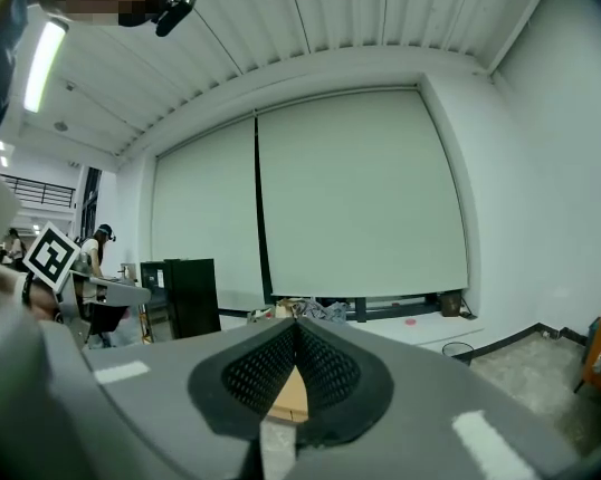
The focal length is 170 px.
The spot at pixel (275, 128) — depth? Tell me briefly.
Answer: 1.46 metres.
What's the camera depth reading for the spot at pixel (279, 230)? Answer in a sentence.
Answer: The depth is 1.47 metres.
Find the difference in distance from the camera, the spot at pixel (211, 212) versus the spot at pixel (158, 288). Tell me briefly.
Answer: Estimated 0.79 metres.
